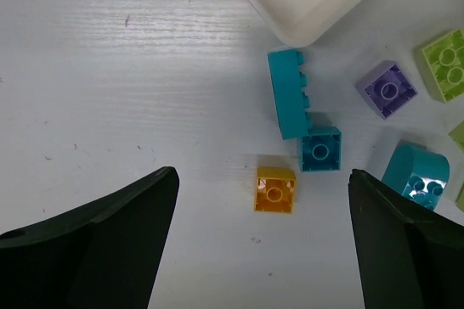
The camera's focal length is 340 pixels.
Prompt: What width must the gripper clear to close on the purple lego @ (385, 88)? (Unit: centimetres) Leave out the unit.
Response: 3.3

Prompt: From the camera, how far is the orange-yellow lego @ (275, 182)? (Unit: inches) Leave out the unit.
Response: 10.6

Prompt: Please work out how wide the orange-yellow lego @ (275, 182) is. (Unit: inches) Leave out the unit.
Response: 1.2

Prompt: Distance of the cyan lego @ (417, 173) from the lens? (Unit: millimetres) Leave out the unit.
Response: 250

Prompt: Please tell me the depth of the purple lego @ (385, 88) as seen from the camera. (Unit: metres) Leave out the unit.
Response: 0.250

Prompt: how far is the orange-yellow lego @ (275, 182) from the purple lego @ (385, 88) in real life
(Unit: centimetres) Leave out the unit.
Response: 11.2

